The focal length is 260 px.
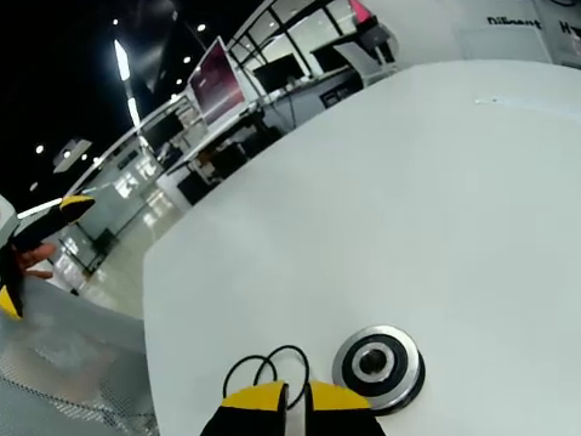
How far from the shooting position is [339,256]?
0.639 ft

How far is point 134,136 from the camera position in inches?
153.17

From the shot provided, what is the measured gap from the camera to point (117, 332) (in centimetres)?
24.4

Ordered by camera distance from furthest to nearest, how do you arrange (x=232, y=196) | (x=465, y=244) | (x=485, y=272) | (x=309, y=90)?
(x=309, y=90), (x=232, y=196), (x=465, y=244), (x=485, y=272)

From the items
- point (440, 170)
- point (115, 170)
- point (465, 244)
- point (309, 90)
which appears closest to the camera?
point (465, 244)

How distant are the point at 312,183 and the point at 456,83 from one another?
0.457 meters

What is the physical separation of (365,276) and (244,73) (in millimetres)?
4605

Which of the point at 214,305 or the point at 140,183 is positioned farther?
the point at 140,183

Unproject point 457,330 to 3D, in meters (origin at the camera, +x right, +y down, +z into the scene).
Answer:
(0.088, 0.055, 0.103)

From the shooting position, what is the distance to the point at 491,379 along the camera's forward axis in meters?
0.072

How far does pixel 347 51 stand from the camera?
1593mm

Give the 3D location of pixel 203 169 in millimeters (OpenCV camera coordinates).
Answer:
(-1352, -783, 3797)

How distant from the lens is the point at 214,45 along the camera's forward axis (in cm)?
58.6

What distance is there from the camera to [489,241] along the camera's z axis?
0.433 ft

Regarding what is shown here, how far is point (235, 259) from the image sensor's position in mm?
271

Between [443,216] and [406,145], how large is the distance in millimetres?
154

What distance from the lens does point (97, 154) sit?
3.564m

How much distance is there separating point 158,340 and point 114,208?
15.686ft

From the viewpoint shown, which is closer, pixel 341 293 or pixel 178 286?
pixel 341 293

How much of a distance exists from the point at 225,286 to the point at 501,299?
23.2 cm

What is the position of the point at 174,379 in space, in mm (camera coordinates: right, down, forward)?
(-100, 132, 168)

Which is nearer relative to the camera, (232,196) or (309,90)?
(232,196)

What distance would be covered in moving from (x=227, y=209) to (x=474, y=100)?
469 mm
